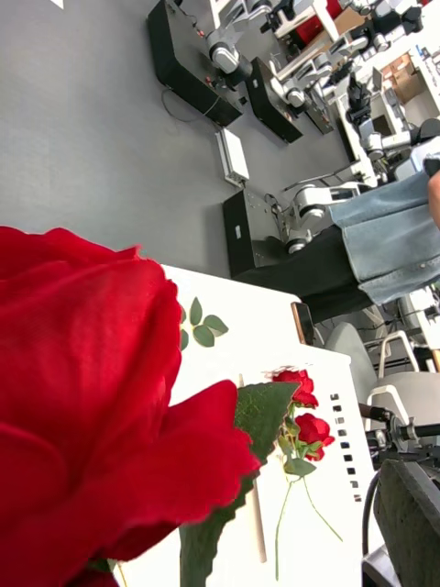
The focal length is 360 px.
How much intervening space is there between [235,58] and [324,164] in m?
2.54

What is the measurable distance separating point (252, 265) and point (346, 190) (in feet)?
2.21

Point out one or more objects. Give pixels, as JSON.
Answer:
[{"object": "red bloom", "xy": [91, 404]}]

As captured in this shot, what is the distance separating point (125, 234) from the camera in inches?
64.26

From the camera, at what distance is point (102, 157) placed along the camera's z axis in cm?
169.9

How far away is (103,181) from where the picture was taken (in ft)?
5.40

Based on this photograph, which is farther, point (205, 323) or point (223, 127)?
point (223, 127)

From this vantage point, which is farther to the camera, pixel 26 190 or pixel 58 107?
pixel 58 107

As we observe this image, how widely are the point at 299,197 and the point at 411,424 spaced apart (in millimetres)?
1357

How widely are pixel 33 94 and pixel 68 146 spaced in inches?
9.89

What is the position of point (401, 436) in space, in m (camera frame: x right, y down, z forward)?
(0.544, 0.422, 1.055)

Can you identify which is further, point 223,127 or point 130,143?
point 223,127

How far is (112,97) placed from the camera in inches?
75.26

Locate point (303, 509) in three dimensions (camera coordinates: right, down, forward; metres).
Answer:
(0.163, 0.411, 0.679)

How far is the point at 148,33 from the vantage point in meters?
2.44

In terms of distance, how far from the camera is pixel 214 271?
6.792 feet

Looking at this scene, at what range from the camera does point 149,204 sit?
184.0 centimetres

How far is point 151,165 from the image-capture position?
197.0 centimetres
